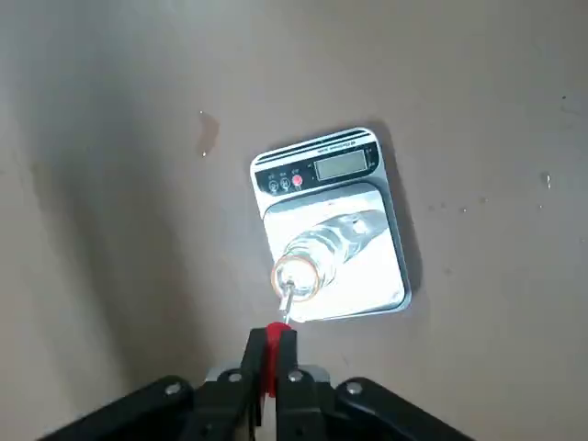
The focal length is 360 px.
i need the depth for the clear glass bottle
304 mm.
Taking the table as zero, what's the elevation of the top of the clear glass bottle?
136 mm.
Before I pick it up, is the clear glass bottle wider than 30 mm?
Yes.
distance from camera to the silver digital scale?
401 mm.
